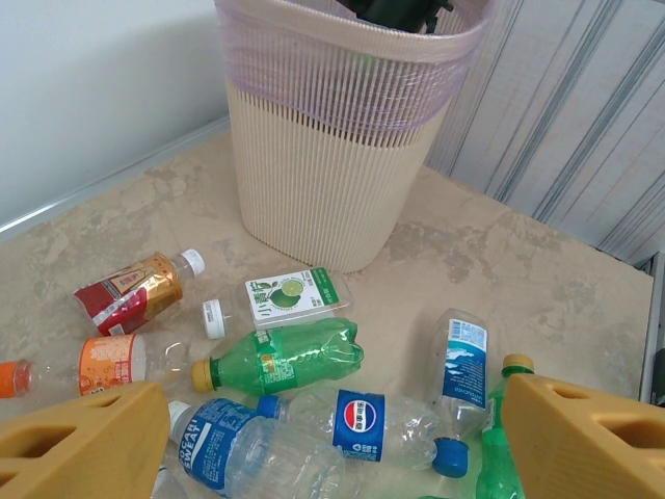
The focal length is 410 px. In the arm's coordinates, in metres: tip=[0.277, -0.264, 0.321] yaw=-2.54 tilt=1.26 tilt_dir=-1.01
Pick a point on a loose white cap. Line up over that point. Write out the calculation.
Loose white cap: pixel (213, 317)
Spot straight below the gripper: below the image
Offset right in the image ≈ -0.086 m
Offset up in the image ≈ 0.198 m
Image right, in the arm's axes = (cos(yaw), sin(yaw)) = (cos(-2.54), sin(-2.54)) = (-0.824, -0.566)
Image up, in the arm's axes = (-sin(yaw), cos(yaw)) = (0.566, -0.824)
Move = offset right · image right + offset up · image up = -0.086 · (-0.824, -0.566) + 0.198 · (0.566, -0.824) = (0.183, -0.114) m
Target = tip + move = (0.277, -0.264) + (0.183, -0.114) = (0.460, -0.378) m
Length of the move = √(0.183² + (-0.114)²) = 0.216 m
Lined up to begin with (within 0.02 m)? 0.216 ≥ 0.02, so no
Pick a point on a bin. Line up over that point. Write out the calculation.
Bin: pixel (333, 156)
Spot straight below the gripper: below the image
Offset right in the image ≈ 0.016 m
Offset up in the image ≈ 0.297 m
Image right, in the arm's axes = (cos(yaw), sin(yaw)) = (cos(-2.54), sin(-2.54)) = (-0.824, -0.566)
Image up, in the arm's axes = (-sin(yaw), cos(yaw)) = (0.566, -0.824)
Move = offset right · image right + offset up · image up = 0.016 · (-0.824, -0.566) + 0.297 · (0.566, -0.824) = (0.155, -0.254) m
Target = tip + move = (0.277, -0.264) + (0.155, -0.254) = (0.432, -0.518) m
Length of the move = √(0.155² + (-0.254)²) = 0.298 m
Lined up to begin with (within 0.02 m)? 0.298 ≥ 0.02, so no
